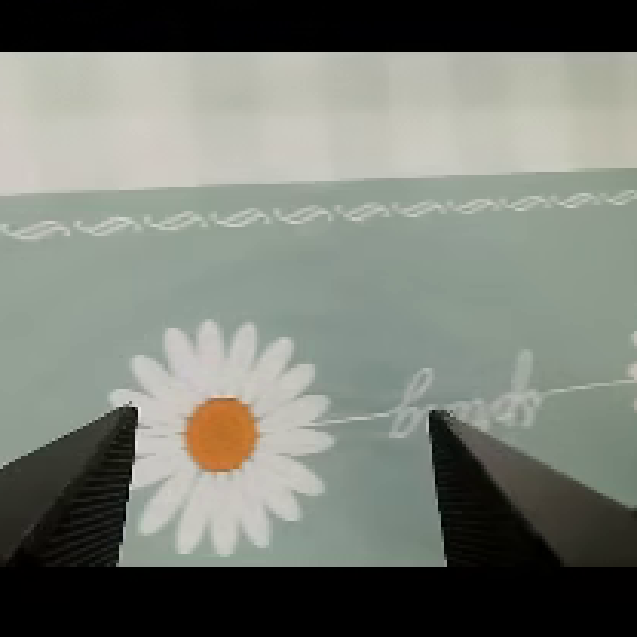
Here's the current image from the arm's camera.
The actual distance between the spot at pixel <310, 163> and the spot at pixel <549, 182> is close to 6 in.
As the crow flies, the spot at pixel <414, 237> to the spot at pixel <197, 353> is 6 in.
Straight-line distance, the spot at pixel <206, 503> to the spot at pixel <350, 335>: 5 in.
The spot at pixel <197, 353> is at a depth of 15 in.
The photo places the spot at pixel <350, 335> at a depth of 16 in.
